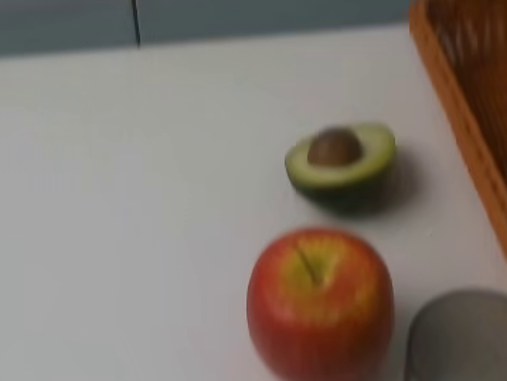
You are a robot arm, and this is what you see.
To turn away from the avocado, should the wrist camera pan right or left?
left
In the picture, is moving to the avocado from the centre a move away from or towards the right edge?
towards
